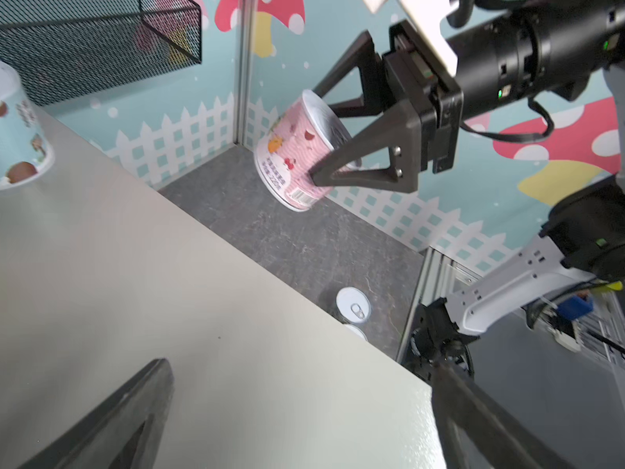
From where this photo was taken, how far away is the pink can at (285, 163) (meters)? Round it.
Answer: That's 0.21 meters.
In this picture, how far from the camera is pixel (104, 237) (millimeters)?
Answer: Estimated at 190 millimeters.
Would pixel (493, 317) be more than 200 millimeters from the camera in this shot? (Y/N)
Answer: Y.
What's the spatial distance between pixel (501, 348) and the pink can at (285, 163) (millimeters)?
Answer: 727 millimeters
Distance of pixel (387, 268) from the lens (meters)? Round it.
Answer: About 0.73 meters from the camera.
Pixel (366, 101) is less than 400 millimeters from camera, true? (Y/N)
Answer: Y.
